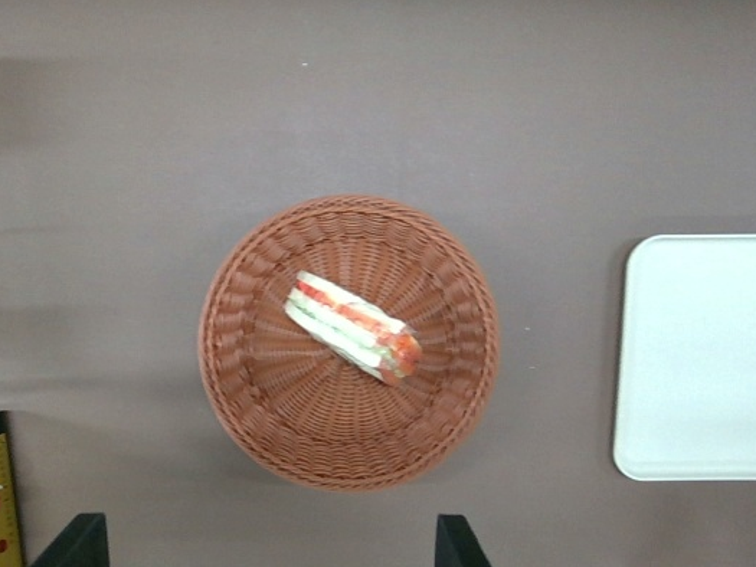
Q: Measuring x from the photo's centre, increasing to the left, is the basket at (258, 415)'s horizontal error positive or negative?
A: positive
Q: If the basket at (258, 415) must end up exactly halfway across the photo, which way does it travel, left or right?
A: right
